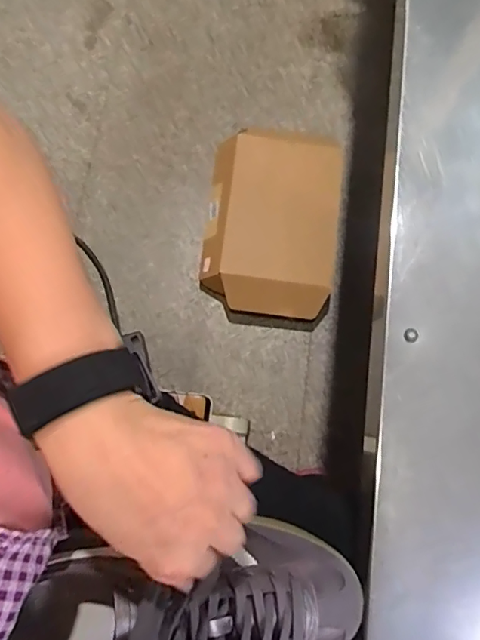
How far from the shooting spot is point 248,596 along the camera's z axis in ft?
1.08

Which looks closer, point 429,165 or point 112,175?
point 112,175

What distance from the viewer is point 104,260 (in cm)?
124.4

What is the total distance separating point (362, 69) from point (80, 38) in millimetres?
816

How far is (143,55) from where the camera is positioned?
1.39m

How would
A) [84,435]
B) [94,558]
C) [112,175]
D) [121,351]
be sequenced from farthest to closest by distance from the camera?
[112,175]
[94,558]
[121,351]
[84,435]

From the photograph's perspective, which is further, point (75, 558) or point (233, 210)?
point (233, 210)

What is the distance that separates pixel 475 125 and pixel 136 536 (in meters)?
1.45

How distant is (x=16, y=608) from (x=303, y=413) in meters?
0.90

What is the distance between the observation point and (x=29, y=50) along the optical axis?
1.40m

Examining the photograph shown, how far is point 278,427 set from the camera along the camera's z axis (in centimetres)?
110.4

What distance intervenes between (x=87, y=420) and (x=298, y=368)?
3.110 ft

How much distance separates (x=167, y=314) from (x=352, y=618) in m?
0.92

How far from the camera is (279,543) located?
0.38 metres

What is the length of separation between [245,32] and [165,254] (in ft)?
2.29

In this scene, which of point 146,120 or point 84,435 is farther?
point 146,120

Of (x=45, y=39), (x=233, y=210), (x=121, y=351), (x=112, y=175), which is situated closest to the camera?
(x=121, y=351)

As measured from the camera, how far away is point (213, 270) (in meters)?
1.13

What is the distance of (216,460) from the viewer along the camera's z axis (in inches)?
9.63

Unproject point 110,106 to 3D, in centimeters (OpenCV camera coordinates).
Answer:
(-35.1, -58.1, 133.6)

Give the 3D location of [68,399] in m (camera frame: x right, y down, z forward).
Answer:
(-0.081, 0.038, 0.233)

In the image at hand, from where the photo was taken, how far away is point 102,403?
241mm

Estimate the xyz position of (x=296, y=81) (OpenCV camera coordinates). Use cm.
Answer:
(15.9, -66.8, 137.8)
